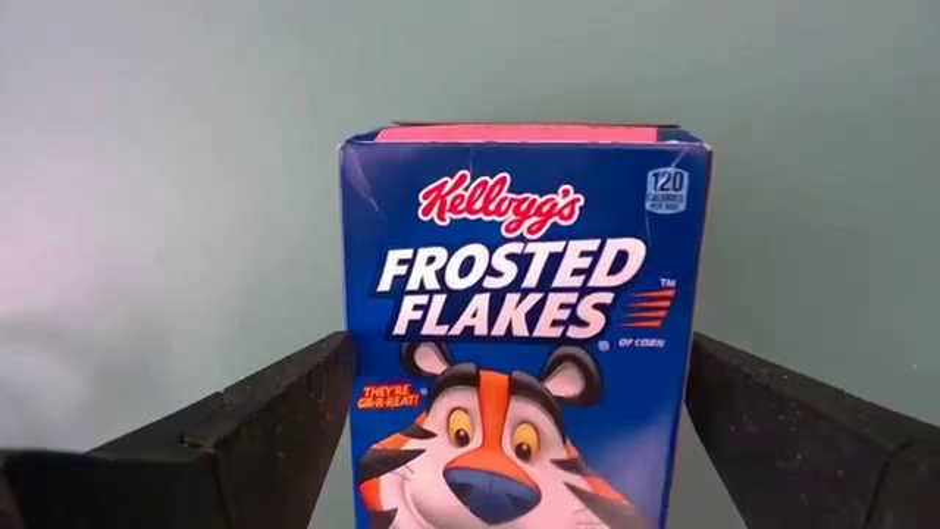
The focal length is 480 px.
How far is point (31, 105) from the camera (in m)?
0.150
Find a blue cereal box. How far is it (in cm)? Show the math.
Position in the image: (523, 225)
Endpoints: (348, 326), (691, 326)
Apparent size = 691 − 348 = 343 px
Physical size ≈ 6.8 cm
Distance = focal length × physical size / apparent size = 480 × 6.8 / 343 = 9.5 cm
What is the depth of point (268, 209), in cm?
14.6
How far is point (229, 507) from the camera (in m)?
0.062
